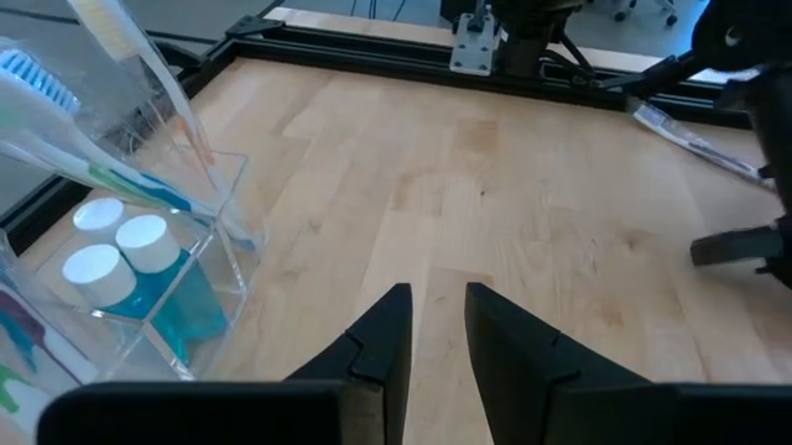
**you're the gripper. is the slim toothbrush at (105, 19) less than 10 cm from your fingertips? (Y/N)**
N

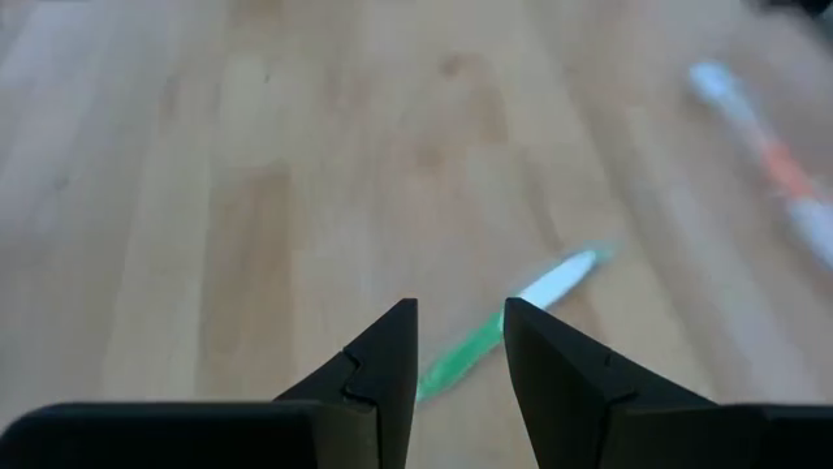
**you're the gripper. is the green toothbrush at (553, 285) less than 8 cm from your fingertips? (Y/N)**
N

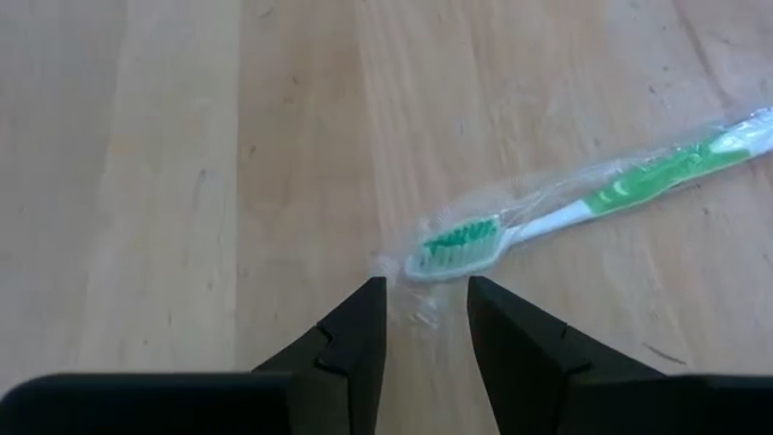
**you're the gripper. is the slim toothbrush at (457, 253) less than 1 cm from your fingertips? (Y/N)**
N

